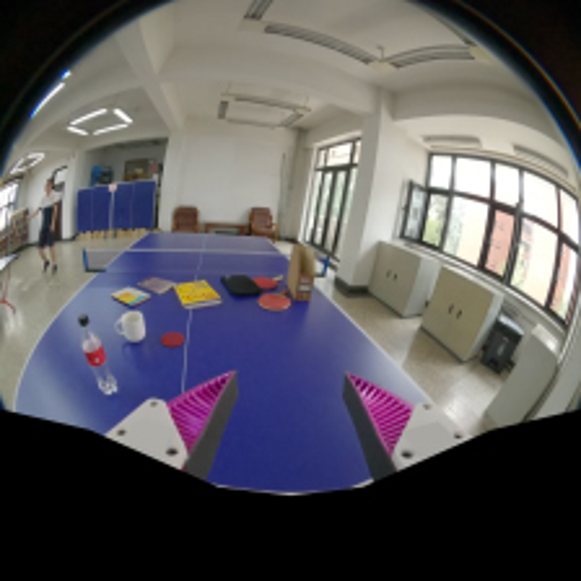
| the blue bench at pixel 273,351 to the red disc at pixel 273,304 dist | 1.2 feet. |
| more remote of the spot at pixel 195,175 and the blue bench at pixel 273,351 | The spot at pixel 195,175. |
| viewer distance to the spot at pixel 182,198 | 18.2 feet. |
